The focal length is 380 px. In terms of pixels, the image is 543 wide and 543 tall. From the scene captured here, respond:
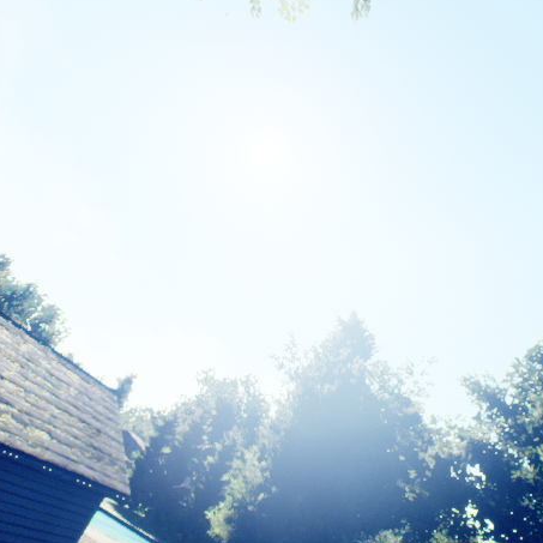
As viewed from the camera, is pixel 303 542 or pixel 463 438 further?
pixel 463 438

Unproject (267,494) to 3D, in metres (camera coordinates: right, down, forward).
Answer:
(-0.04, 17.79, 31.37)

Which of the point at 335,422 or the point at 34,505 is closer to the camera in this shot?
the point at 34,505

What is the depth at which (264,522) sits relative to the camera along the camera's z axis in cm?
2919

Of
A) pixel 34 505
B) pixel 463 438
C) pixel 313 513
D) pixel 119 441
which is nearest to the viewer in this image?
pixel 34 505

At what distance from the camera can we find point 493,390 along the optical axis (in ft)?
149

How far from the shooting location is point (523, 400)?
142 feet

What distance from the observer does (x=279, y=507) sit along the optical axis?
29.1 meters

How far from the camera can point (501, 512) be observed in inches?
1498

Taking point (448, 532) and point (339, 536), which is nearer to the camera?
point (339, 536)

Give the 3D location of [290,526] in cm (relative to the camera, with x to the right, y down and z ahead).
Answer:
(165, 1896, 2911)

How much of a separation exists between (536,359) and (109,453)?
50497 mm

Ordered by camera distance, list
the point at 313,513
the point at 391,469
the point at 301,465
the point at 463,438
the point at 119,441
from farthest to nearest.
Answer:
the point at 463,438, the point at 301,465, the point at 313,513, the point at 391,469, the point at 119,441

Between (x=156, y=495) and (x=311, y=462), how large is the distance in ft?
75.1

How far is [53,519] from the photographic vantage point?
32.4 feet

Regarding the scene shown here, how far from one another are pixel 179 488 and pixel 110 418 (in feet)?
135

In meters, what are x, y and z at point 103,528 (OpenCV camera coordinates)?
(-15.13, 23.58, 37.57)

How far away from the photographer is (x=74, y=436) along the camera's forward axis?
10628 mm

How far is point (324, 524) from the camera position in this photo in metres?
29.6

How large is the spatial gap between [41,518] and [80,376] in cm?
389

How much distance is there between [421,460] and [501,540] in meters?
12.0

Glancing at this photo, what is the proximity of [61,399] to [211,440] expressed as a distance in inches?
2529

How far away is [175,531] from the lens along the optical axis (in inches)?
1795
